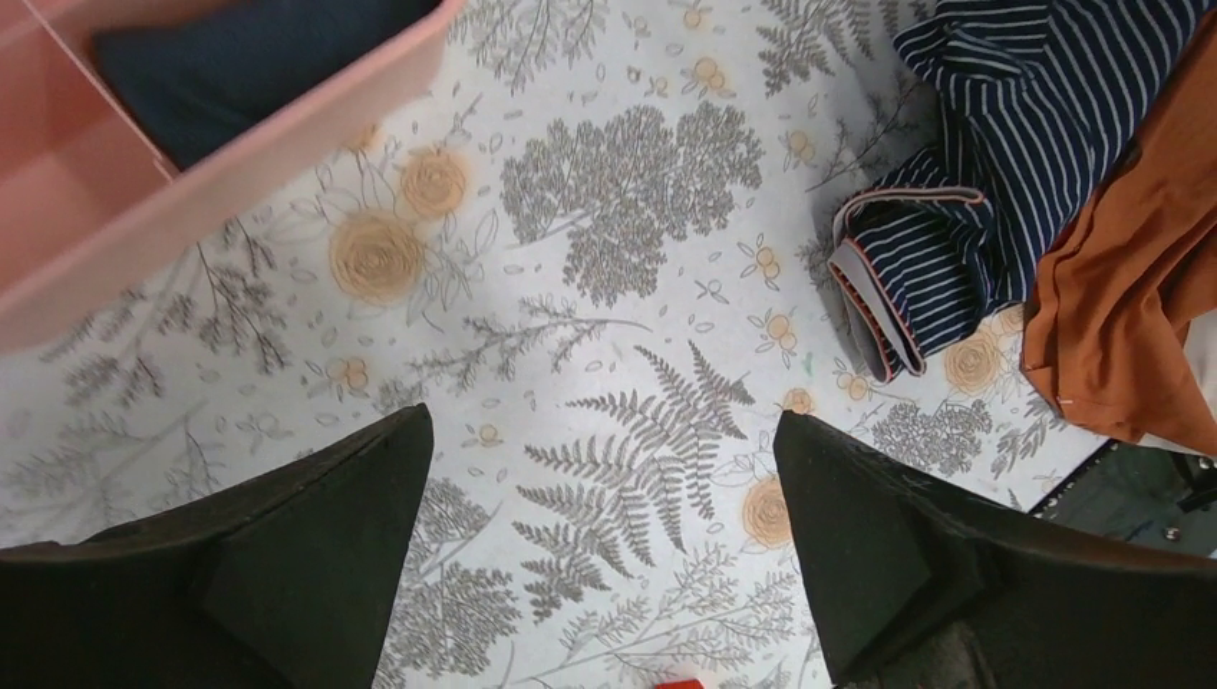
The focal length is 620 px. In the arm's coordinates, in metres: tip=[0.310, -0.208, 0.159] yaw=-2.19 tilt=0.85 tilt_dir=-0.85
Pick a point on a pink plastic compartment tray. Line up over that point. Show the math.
Pink plastic compartment tray: at (78, 150)
Where the gripper would land: (526, 374)
Offset right in the picture ≈ -0.173 m
Offset up in the picture ≈ 0.090 m
Picture right, in the arm's axes = (cos(yaw), sin(yaw)) = (cos(-2.19), sin(-2.19)) = (-0.580, -0.814)
Picture up, in the arm's axes = (-sin(yaw), cos(yaw)) = (0.814, -0.580)
Move = offset right × picture right + offset up × picture up = -0.173 × (-0.580, -0.814) + 0.090 × (0.814, -0.580) = (0.174, 0.089) m
New position = tip + move = (0.310, -0.208) + (0.174, 0.089) = (0.484, -0.119) m
Length of the move = √(0.174² + 0.089²) = 0.195 m
Lined up already (within 0.02 m)? 0.195 ≥ 0.02, so no
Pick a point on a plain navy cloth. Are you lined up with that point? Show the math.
Plain navy cloth: at (204, 75)
Where the gripper would land: (526, 374)
Offset right in the picture ≈ -0.110 m
Offset up in the picture ≈ 0.102 m
Picture right, in the arm's axes = (cos(yaw), sin(yaw)) = (cos(-2.19), sin(-2.19)) = (-0.580, -0.814)
Picture up, in the arm's axes = (-sin(yaw), cos(yaw)) = (0.814, -0.580)
Move = offset right × picture right + offset up × picture up = -0.110 × (-0.580, -0.814) + 0.102 × (0.814, -0.580) = (0.147, 0.030) m
New position = tip + move = (0.310, -0.208) + (0.147, 0.030) = (0.457, -0.178) m
Length of the move = √(0.147² + 0.030²) = 0.150 m
Lined up (within 0.02 m)? 0.150 ≥ 0.02, so no
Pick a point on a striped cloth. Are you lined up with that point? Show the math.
Striped cloth: at (1045, 71)
Where the gripper would land: (526, 374)
Offset right in the picture ≈ 0.229 m
Offset up in the picture ≈ 0.141 m
Picture right, in the arm's axes = (cos(yaw), sin(yaw)) = (cos(-2.19), sin(-2.19)) = (-0.580, -0.814)
Picture up, in the arm's axes = (-sin(yaw), cos(yaw)) = (0.814, -0.580)
Move = offset right × picture right + offset up × picture up = 0.229 × (-0.580, -0.814) + 0.141 × (0.814, -0.580) = (-0.018, -0.268) m
New position = tip + move = (0.310, -0.208) + (-0.018, -0.268) = (0.292, -0.476) m
Length of the move = √((-0.018)² + (-0.268)²) = 0.269 m
Lined up (within 0.02 m)? 0.269 ≥ 0.02, so no
